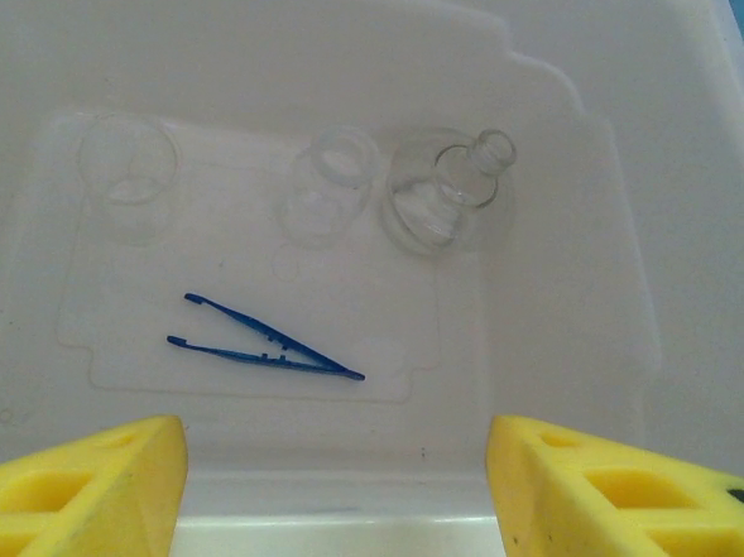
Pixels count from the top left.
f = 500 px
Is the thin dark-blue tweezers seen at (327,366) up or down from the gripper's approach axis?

Down.

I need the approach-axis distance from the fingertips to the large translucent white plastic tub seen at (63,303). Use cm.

15.2 cm.

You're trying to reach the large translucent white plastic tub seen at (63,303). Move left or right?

Left.

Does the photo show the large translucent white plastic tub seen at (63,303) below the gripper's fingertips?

No.

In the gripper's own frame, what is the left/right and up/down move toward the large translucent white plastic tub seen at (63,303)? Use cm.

Left: 14.0 cm, down: 6.3 cm.

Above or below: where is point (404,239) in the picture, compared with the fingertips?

Above.

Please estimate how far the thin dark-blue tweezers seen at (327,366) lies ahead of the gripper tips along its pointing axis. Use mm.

156 mm.

